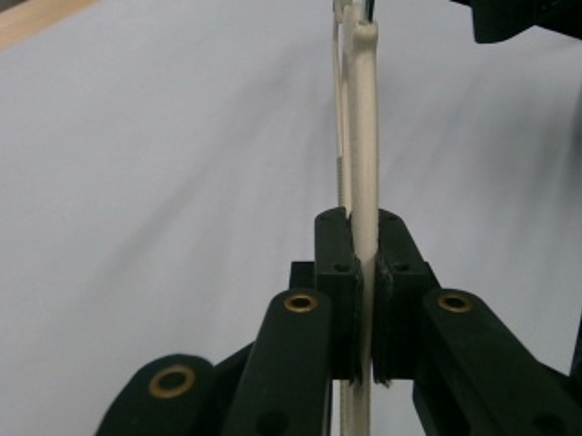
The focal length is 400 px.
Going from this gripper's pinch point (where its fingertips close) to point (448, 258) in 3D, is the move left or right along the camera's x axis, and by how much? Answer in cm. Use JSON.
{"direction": "right", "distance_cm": 8.3}

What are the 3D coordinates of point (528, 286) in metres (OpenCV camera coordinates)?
(0.147, 0.042, 0.234)

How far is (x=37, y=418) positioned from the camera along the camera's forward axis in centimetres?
19.5

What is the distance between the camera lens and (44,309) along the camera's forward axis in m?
0.226

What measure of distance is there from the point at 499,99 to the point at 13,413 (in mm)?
398

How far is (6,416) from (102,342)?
0.163 feet

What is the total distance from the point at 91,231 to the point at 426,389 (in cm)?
23.8

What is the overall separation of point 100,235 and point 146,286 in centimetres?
4.9

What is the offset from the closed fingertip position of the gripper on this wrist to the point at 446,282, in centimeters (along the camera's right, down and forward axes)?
(7.8, 3.2, 12.2)

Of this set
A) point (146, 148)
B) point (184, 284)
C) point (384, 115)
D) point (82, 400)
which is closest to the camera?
point (82, 400)

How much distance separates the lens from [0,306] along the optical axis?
0.227m

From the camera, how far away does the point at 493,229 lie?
0.257 meters

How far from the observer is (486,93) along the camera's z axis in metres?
0.339

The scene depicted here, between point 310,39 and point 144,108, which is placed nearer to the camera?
point 144,108

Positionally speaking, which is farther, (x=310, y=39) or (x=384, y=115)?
(x=310, y=39)

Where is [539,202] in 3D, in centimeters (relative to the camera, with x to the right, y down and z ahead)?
(17.8, -1.1, 27.1)

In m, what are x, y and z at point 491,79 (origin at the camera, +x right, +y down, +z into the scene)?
(0.185, -0.128, 0.351)

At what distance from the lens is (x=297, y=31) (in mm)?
391

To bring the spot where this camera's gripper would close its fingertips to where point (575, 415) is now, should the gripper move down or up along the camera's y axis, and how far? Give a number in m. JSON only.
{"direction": "down", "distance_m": 0.017}

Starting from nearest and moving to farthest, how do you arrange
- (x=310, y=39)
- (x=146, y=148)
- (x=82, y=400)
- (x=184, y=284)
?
(x=82, y=400)
(x=184, y=284)
(x=146, y=148)
(x=310, y=39)

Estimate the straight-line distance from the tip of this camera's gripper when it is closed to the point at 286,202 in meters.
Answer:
0.159

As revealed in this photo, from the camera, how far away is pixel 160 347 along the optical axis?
0.214 metres

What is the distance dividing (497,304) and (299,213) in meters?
0.135

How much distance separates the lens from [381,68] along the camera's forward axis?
1.173 feet

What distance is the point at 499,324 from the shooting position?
0.212ft

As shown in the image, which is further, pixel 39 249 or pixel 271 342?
pixel 39 249

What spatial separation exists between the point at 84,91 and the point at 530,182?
1.177 ft
